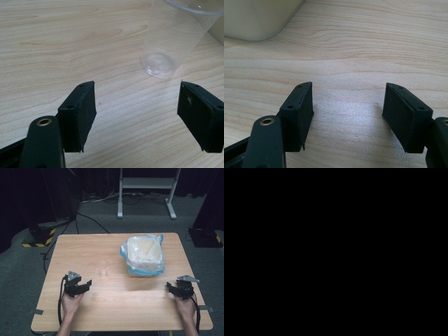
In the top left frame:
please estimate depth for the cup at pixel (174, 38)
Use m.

approx. 0.140 metres

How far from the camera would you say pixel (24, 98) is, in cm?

approx. 16.2 centimetres

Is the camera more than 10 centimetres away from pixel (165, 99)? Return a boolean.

true

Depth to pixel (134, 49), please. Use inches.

approx. 8.6 inches

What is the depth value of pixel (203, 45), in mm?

approx. 238 millimetres

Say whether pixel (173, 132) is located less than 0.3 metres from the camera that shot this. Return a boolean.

true

